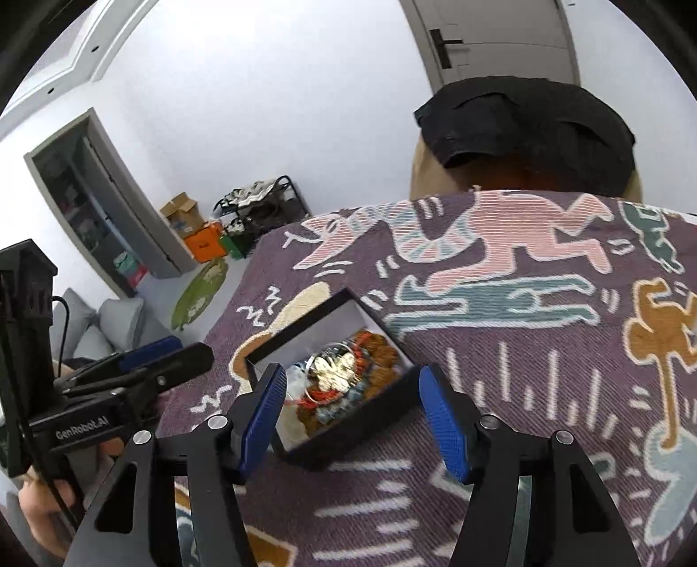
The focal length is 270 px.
* **sensor-to-spot at (405,247) distance:** 34.7 cm
* **the spot at (191,255) range from camera:** 242.5 cm
* **the spot at (162,372) / the spot at (230,475) distance:** 8.6 cm
* **the spot at (162,372) distance from viewpoint:** 11.5 cm
* **farther from viewpoint the spot at (454,331) vs the spot at (230,475):** The spot at (454,331)
* **the spot at (457,183) compared to the spot at (221,201), nearer:** The spot at (457,183)
* **the spot at (454,331) to the spot at (221,201) straight line:** 201.6 cm
